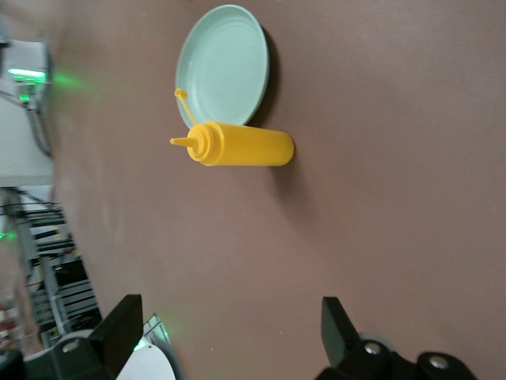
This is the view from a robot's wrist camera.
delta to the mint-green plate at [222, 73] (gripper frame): left: 3.7 cm / up: 20.8 cm / forward: 34.8 cm
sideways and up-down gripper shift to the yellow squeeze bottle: left: 2.9 cm / up: 9.1 cm
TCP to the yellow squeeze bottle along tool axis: 15.5 cm
